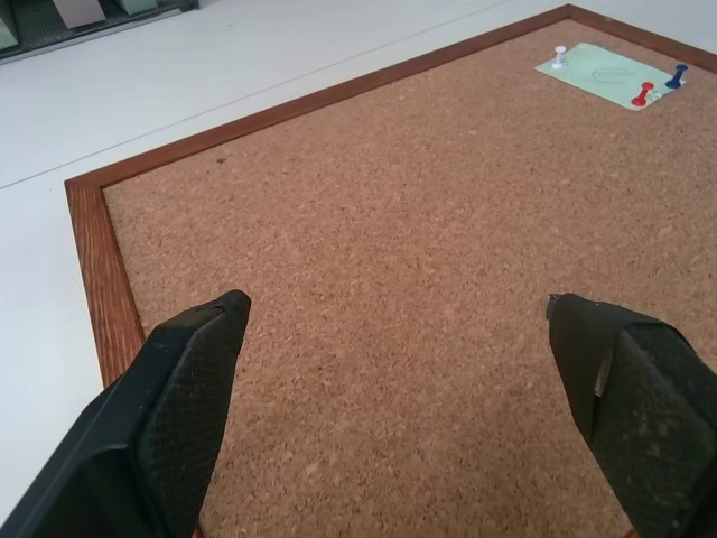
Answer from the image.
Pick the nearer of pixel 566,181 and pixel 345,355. Pixel 345,355
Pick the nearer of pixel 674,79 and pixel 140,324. Pixel 140,324
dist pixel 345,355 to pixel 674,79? Approx. 26.2 cm
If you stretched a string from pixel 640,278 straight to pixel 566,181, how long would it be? Approx. 6.3 cm
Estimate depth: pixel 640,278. Approx. 17.6 cm
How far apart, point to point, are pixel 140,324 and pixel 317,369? Approx. 8.0 cm
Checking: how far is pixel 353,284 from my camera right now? Approx. 19.4 cm
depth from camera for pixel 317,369 Approx. 17.6 cm
